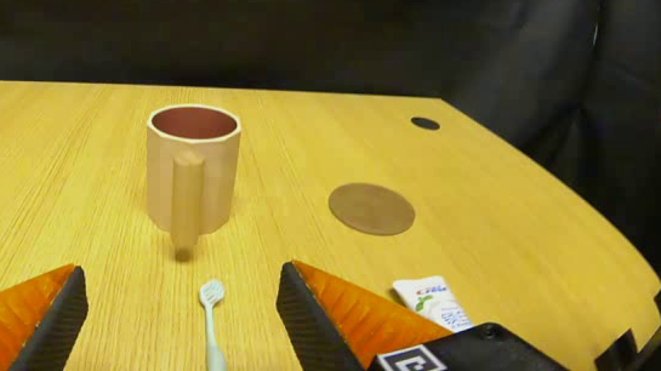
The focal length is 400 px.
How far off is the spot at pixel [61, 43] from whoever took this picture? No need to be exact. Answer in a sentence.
The scene depth at the spot at pixel [61, 43] is 49 cm.
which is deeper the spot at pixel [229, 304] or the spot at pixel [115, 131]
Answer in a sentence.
For the spot at pixel [229, 304] versus the spot at pixel [115, 131], the deeper object is the spot at pixel [115, 131].
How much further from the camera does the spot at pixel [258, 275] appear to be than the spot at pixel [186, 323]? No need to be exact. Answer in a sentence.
The spot at pixel [258, 275] is more remote from the camera than the spot at pixel [186, 323] by 6 cm.
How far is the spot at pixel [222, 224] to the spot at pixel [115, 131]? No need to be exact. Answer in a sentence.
The Euclidean distance from the spot at pixel [222, 224] to the spot at pixel [115, 131] measures 23 cm.
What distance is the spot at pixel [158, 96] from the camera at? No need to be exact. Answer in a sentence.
From where the picture was taken, the spot at pixel [158, 96] is about 54 cm away.
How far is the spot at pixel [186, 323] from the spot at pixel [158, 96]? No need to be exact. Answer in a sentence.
The distance separating the spot at pixel [186, 323] and the spot at pixel [158, 96] is roughly 44 cm.
